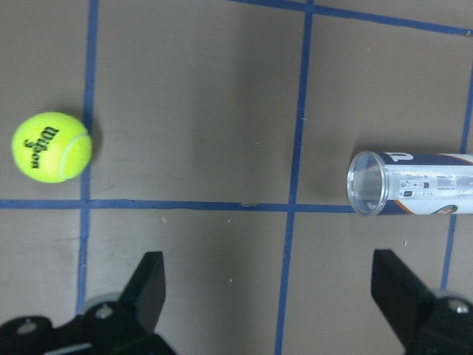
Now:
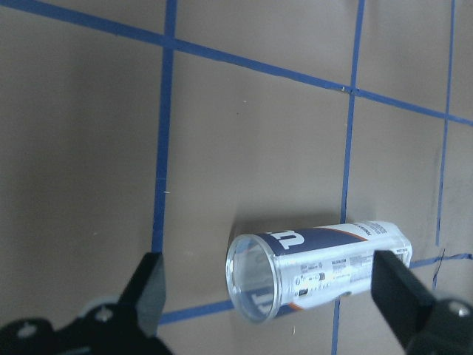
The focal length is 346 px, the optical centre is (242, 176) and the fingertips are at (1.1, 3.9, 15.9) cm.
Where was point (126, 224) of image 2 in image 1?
[276, 139]
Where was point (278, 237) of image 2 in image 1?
[390, 154]
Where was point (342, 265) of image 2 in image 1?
[448, 180]
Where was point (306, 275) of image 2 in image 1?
[411, 181]
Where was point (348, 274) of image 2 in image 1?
[453, 188]
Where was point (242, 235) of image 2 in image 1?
[362, 152]
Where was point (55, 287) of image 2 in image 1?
[230, 176]
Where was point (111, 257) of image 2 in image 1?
[265, 159]
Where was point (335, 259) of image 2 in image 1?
[441, 175]
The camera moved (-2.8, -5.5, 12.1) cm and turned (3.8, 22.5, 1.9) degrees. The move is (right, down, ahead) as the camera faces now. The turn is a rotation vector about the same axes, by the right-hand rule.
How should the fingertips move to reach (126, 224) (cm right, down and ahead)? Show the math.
Same point in image 1: (276, 139)
Lens distortion: small
Corrected for the turn = (276, 139) rotated by (-3.8, -22.5, -1.9) degrees = (136, 163)
Shift in y = 163 - 224 = -61 px
Pixels from centre = 163 - 176 = -13 px
Depth = (focal length · move down - pixels from centre · move ahead) / shift = (346 · (-5.5) - (-13) · 12.1) / (-61) = (-1903 - (-157.3)) / (-61) = -1745.7 / (-61) = 28.6 cm
Right of the camera = (x - centre x) · depth / focal length = (126 - 242) · 28.6 / 346 = -9.6 cm
Down from the camera = (y - centre y) · depth / focal length = (224 - 176) · 28.6 / 346 = 4.0 cm
From the fingertips = (right, down, depth) - fingertips = (-9.6, 4.0, 28.6) - (1.1, 3.9, 15.9) = (-10.7, 0.1, 12.7) cm
Is that point where the fingertips would close? no
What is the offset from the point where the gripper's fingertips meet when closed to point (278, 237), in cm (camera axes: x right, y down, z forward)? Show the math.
Same point in image 1: (390, 154)
Lens distortion: small
Corrected for the turn = (390, 154) rotated by (-3.8, -22.5, -1.9) degrees = (245, 176)
Shift in y = 176 - 237 = -61 px
Pixels from centre = 176 - 176 = 0 px
Depth = (focal length · move down - pixels from centre · move ahead) / shift = (346 · (-5.5) - 0 · 12.1) / (-61) = (-1903 - 0) / (-61) = -1903 / (-61) = 31.2 cm
Right of the camera = (x - centre x) · depth / focal length = (278 - 242) · 31.2 / 346 = 3.2 cm
Down from the camera = (y - centre y) · depth / focal length = (237 - 176) · 31.2 / 346 = 5.5 cm
From the fingertips = (right, down, depth) - fingertips = (3.2, 5.5, 31.2) - (1.1, 3.9, 15.9) = (2.1, 1.6, 15.3) cm
Is that point where the fingertips would close? no
